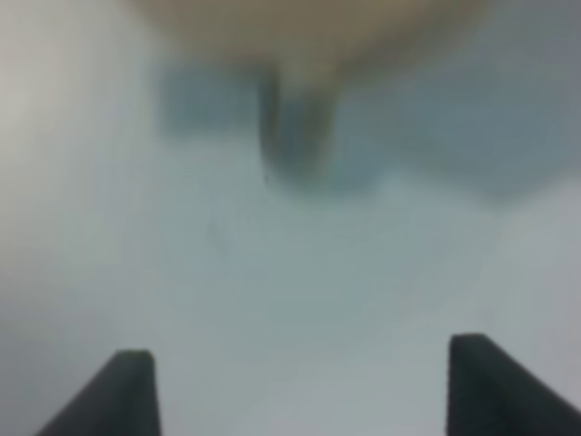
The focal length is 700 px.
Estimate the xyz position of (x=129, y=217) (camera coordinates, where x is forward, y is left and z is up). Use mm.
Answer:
(228, 52, 0)

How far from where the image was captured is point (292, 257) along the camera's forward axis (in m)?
0.236

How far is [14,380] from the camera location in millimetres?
249

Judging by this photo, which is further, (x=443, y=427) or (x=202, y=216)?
(x=202, y=216)

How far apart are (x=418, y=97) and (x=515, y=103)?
30 millimetres

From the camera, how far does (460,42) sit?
214 millimetres

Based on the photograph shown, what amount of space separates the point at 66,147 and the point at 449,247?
0.421 feet

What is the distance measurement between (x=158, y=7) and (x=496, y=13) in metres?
0.100

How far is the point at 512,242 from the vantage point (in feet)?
0.779

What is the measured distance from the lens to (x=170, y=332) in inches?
9.63

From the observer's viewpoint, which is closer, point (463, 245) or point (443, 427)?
point (443, 427)

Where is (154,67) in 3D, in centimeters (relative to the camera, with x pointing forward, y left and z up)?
(21.2, 4.1, 4.6)

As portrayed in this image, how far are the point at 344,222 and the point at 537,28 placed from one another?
8.2 cm

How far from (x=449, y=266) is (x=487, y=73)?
6.5 cm

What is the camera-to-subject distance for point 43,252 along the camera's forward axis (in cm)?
23.1

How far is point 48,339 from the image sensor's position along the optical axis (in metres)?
0.244

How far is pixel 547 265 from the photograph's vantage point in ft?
0.792

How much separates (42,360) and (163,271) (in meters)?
0.055

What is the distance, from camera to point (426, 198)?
23.0 cm

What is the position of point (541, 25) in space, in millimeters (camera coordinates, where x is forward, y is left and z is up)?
(213, -75, 57)
